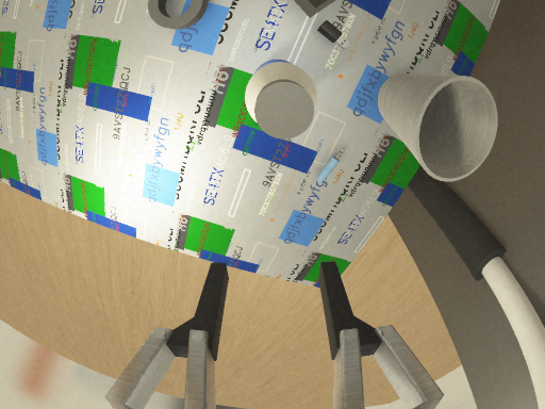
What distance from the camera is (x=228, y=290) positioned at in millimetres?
1372

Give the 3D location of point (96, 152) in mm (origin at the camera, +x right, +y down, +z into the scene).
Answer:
(-215, -63, 258)

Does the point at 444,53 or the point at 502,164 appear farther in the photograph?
the point at 502,164

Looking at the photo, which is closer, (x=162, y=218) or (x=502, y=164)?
(x=162, y=218)

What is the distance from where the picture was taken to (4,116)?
0.693 ft

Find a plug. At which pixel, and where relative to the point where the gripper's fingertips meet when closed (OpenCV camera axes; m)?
(329,166), offset (0.060, -0.073, 0.145)

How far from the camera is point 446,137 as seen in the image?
19.8 cm

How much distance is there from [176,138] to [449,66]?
0.31 metres

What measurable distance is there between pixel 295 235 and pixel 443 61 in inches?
11.02

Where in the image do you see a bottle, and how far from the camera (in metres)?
(281, 99), 0.119 metres

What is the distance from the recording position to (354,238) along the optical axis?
337 millimetres

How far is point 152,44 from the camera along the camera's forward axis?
0.20 meters

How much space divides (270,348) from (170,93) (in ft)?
6.68

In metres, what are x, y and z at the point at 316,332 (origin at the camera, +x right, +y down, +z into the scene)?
(0.320, 0.928, 1.682)

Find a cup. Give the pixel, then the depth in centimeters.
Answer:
(445, 120), 20.2 centimeters

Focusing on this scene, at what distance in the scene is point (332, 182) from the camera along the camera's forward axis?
0.29 metres

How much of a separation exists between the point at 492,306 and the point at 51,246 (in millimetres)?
2049

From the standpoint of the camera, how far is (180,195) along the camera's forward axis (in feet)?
0.97

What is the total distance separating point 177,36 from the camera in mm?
196

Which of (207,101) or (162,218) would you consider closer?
(207,101)
